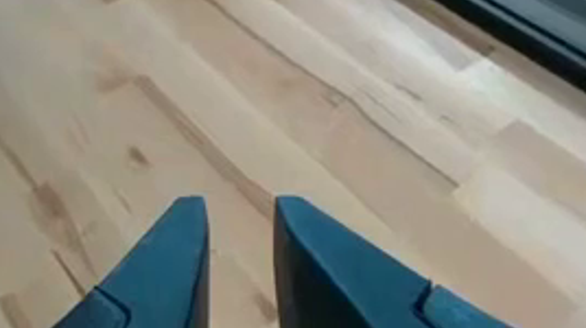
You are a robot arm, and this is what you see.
camera proximity point (9, 254) vs point (160, 116): point (9, 254)
nearer item, point (267, 300) vs point (414, 158): point (267, 300)
point (138, 60) rearward offset from point (167, 200) (centimetres): 9
